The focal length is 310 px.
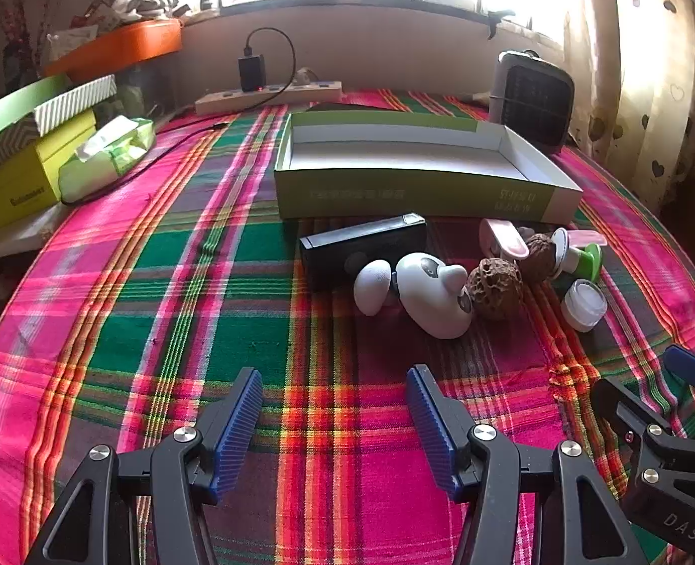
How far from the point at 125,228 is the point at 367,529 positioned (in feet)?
0.85

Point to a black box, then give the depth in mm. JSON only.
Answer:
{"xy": [359, 249], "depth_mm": 150}

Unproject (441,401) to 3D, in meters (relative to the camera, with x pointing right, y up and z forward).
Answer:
(0.030, -0.037, 0.089)

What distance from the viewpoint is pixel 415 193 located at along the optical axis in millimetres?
191

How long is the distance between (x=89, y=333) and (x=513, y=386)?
0.749 feet

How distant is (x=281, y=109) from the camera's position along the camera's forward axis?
418 mm

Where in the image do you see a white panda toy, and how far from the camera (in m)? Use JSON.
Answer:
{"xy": [427, 297], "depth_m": 0.129}

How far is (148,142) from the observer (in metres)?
0.31

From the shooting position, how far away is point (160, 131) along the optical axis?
40.0 cm

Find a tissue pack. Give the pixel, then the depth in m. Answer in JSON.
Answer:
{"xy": [108, 153], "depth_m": 0.239}

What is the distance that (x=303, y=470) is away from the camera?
9.7cm

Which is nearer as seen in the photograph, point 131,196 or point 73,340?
point 73,340

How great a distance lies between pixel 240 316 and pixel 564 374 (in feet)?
0.55

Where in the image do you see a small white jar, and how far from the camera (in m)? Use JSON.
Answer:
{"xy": [584, 304], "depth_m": 0.137}

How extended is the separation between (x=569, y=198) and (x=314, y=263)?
21.0cm

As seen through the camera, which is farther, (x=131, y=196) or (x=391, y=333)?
(x=131, y=196)

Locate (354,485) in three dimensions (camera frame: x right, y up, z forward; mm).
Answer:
(3, -73, 94)

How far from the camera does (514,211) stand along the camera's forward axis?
20.5 cm

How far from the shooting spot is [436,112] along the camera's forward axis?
43.3 centimetres

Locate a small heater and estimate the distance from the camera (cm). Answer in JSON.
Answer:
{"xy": [533, 98], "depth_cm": 29.3}

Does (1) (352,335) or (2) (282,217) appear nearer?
(1) (352,335)

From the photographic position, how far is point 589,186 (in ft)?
0.96
